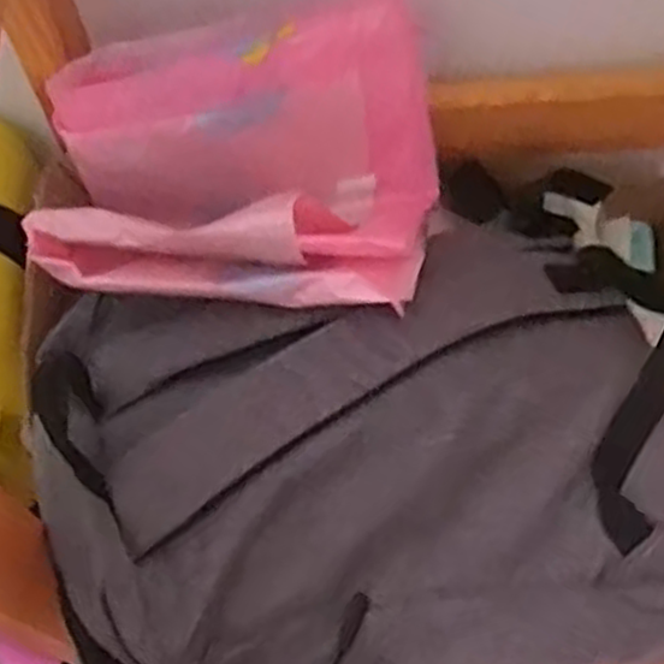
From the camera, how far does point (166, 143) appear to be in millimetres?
608

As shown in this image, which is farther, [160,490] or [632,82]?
[632,82]

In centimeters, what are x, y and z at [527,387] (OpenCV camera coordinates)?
(12.1, 3.5, 57.1)

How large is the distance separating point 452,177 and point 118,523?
1.308ft

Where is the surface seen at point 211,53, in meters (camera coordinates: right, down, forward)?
(-0.076, -0.175, 0.583)

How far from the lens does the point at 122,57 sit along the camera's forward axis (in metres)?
0.591

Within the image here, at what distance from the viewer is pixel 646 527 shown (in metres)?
0.556

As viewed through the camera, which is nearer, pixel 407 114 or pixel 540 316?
pixel 540 316

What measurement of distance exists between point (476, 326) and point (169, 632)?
26.2cm

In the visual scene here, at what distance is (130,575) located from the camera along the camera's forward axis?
20.02 inches

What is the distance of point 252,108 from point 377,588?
32.0 centimetres

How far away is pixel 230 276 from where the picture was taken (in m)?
0.578

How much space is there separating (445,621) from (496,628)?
1.20 inches

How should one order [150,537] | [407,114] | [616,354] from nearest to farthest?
[150,537] < [616,354] < [407,114]

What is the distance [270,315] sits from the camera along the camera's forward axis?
597 mm

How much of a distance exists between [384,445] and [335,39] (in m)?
0.268

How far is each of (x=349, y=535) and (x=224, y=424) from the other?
0.327 ft

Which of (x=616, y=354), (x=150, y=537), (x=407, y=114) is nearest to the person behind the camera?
(x=150, y=537)

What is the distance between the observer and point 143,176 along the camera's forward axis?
63.3 centimetres

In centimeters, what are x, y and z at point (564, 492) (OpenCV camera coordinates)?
(14.2, 9.8, 56.2)

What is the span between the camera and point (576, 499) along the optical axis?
1.845 feet

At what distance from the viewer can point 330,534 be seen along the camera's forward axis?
0.538 metres

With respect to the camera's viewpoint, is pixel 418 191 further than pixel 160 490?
Yes
